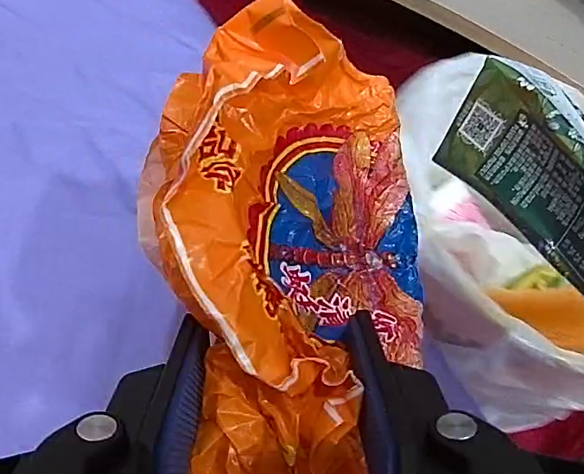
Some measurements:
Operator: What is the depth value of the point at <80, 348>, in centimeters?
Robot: Estimated at 22.9 cm.
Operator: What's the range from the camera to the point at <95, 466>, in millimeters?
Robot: It's 72 mm away.
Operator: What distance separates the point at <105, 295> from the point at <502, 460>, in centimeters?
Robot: About 21.5 cm.
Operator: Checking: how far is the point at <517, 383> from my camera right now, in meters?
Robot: I'd estimate 0.278 m.
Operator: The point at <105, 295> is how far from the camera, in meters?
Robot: Approximately 0.247 m.
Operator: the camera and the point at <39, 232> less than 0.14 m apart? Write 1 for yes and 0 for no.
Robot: 0
